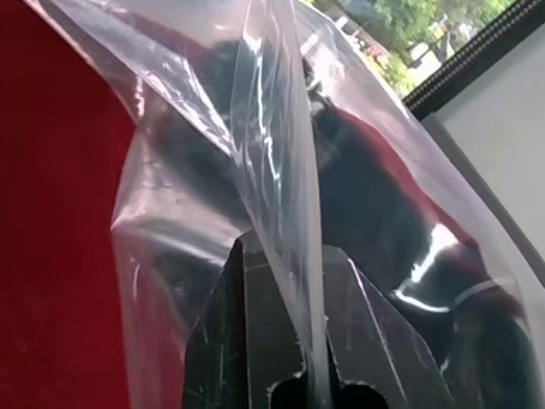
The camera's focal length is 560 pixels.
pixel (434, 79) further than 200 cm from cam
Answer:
Nope
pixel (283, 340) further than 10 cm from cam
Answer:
Nope
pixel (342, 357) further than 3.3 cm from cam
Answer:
Yep
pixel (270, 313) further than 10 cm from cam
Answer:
Nope
